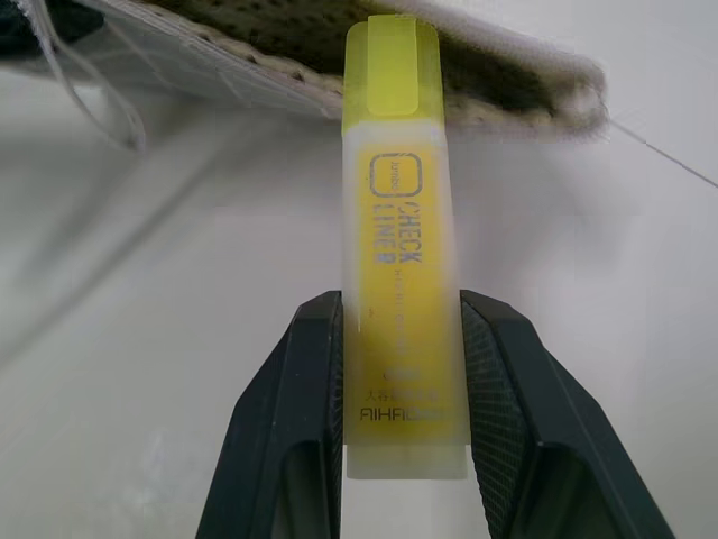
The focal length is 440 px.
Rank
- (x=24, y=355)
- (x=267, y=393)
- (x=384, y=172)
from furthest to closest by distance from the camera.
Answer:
(x=24, y=355) > (x=384, y=172) > (x=267, y=393)

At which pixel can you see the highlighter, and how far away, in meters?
(397, 241), 0.092 meters

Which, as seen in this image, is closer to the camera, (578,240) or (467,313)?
(467,313)

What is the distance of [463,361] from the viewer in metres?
0.084

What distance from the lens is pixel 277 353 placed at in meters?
0.070

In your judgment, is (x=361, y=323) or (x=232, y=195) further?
(x=232, y=195)

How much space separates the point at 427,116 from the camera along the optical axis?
10.3 cm

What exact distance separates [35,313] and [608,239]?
9.22 inches

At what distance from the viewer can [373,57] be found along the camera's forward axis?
10.9cm

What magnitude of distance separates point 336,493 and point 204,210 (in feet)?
0.496

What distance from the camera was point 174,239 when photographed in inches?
7.21

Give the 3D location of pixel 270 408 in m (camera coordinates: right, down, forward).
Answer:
(-0.012, 0.020, 0.063)

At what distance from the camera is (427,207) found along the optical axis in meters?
0.095

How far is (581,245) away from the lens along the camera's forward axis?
18.9 cm

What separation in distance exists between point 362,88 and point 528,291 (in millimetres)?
111

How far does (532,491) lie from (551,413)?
1.1 centimetres

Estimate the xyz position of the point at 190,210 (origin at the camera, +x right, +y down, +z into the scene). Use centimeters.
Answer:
(-7.0, -2.5, 18.9)

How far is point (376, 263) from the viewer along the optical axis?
3.57 inches
